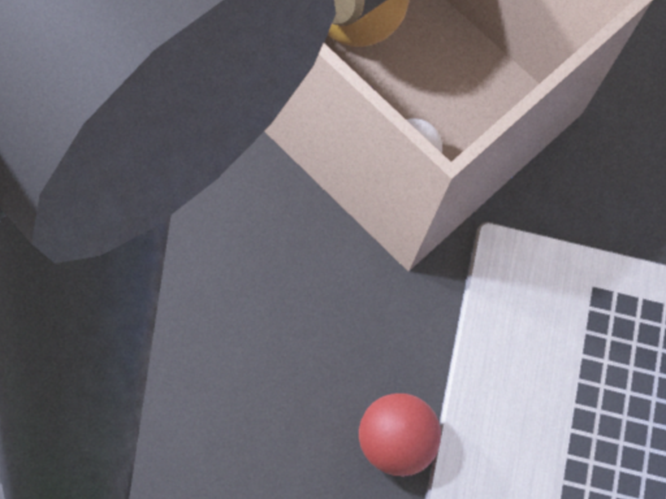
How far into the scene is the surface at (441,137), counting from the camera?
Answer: 40.8 inches
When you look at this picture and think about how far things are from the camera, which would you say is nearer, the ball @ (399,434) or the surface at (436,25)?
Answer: the ball @ (399,434)
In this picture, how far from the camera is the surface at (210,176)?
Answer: 11.3 inches
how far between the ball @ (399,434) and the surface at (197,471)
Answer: 5.8 inches
